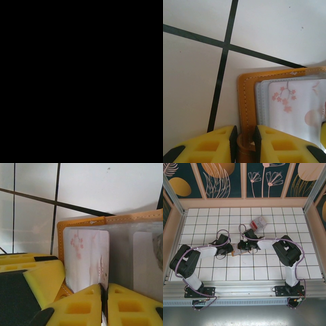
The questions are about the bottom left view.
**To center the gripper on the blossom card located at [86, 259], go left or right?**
Left.

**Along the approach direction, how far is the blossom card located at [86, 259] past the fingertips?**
1.8 centimetres.

